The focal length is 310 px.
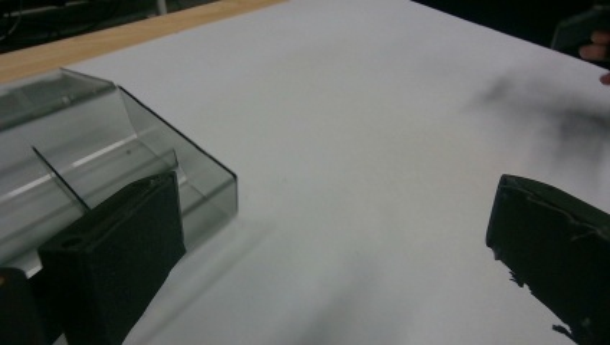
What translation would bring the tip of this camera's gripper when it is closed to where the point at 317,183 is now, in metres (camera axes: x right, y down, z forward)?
(0.000, 0.000, 0.123)

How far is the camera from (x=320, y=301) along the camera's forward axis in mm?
176

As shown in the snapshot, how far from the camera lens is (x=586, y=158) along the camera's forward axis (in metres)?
0.294

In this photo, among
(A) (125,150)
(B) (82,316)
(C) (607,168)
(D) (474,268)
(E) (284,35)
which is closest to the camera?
(B) (82,316)

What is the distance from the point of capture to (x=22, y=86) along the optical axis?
0.893ft

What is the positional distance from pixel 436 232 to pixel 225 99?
0.215 m

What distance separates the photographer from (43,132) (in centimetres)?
20.2

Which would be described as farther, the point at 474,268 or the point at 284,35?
the point at 284,35

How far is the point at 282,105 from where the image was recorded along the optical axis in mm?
300

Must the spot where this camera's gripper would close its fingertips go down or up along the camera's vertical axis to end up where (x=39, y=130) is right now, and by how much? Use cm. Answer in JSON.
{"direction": "up", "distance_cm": 3.5}

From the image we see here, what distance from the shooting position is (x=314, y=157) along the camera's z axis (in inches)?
10.09

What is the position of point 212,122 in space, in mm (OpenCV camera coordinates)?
(-80, -43, 270)

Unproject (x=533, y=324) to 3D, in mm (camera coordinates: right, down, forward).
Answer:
(133, 89, 181)

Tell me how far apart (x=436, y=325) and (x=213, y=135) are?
0.682ft

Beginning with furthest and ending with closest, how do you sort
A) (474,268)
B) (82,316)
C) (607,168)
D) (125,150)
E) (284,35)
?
(284,35), (607,168), (125,150), (474,268), (82,316)

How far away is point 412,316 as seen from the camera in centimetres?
17.6

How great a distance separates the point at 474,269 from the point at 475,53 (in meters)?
0.349

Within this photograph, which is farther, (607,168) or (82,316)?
(607,168)

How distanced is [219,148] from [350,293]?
148mm

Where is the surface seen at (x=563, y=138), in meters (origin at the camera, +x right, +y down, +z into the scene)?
(0.261, -0.035, 0.314)

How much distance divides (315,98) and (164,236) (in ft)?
0.843

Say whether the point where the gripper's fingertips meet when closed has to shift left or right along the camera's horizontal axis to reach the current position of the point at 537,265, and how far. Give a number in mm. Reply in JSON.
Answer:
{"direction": "right", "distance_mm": 42}

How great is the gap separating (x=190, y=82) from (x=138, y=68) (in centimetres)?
5.8

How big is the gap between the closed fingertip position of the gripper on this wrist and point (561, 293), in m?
0.068

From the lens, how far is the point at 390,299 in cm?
18.2

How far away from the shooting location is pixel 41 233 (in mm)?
184

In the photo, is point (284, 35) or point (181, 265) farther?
point (284, 35)
